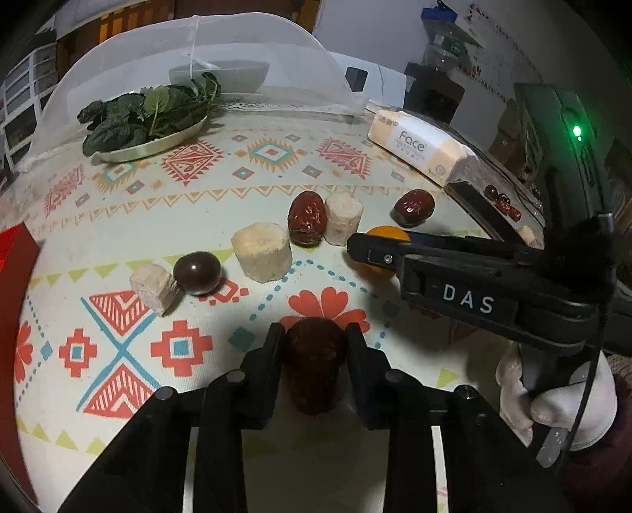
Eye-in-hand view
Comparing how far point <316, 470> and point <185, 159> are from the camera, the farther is point <185, 159>.
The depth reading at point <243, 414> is seven centimetres.
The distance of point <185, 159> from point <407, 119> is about thirty centimetres.
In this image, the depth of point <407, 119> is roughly twenty-eight centimetres.
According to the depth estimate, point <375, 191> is twenty-four centimetres from the camera.
